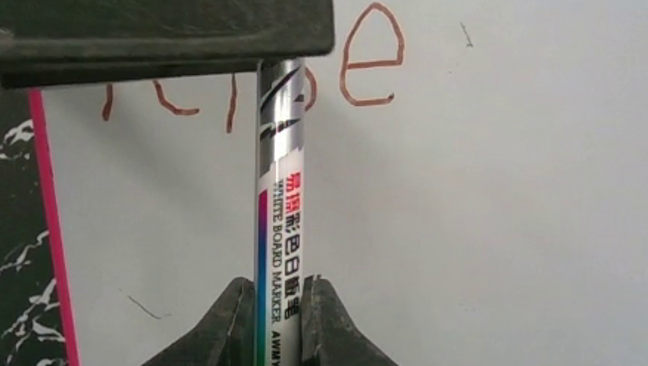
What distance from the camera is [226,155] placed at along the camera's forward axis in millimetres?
288

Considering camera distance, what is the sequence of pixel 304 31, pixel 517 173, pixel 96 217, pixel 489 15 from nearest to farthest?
pixel 304 31
pixel 489 15
pixel 517 173
pixel 96 217

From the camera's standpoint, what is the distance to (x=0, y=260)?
0.426 meters

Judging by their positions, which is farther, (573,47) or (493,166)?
(493,166)

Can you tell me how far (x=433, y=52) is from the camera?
26.2cm

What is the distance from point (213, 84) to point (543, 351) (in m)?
0.201

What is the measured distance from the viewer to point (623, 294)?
0.294 m

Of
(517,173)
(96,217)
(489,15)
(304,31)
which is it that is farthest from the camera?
(96,217)

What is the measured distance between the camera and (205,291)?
1.038 ft

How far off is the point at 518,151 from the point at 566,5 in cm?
6.0

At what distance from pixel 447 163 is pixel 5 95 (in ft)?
1.213

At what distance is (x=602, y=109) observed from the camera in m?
0.264

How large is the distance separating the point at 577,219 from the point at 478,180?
0.155 ft

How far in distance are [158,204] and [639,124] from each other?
8.39 inches

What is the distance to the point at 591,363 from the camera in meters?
0.309

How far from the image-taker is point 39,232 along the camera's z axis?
0.435 m

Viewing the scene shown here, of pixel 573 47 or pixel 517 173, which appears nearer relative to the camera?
pixel 573 47

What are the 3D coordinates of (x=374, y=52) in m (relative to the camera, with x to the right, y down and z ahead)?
(0.020, -0.053, 0.264)

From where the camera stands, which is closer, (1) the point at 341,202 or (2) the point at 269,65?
(2) the point at 269,65

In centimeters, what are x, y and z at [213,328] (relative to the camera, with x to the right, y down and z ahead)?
(-1.9, 2.5, 10.9)

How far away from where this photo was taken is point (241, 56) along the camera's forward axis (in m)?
0.111

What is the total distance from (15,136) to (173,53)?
0.419 m

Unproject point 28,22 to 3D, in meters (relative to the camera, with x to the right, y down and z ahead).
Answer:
(-0.046, -0.025, 0.100)
